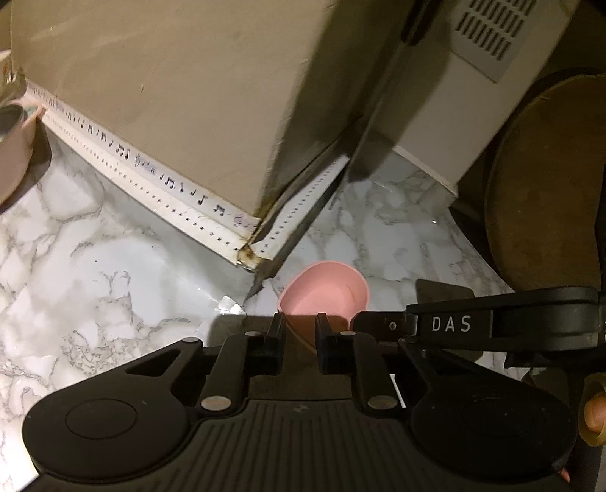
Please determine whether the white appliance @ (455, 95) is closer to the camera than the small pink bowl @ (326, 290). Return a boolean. False
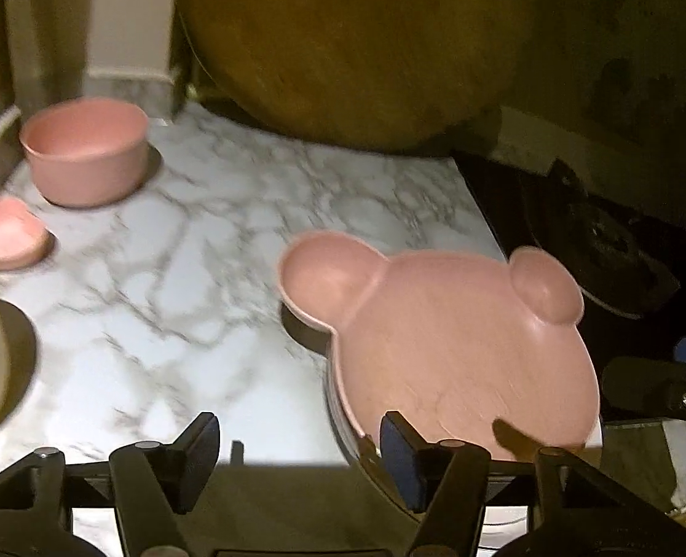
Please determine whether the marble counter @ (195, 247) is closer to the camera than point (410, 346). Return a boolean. False
